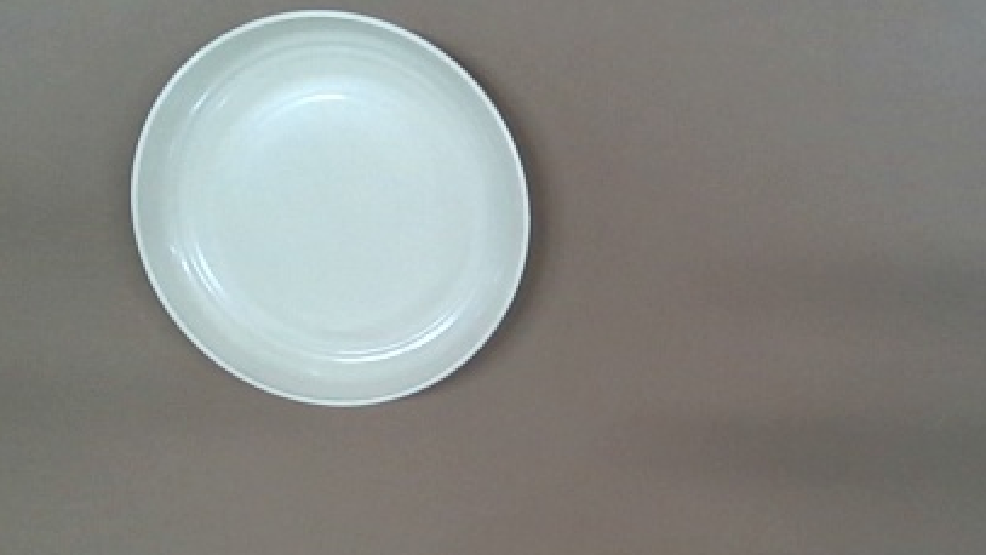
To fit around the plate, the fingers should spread 20 centimetres.
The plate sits 48 centimetres from the camera.
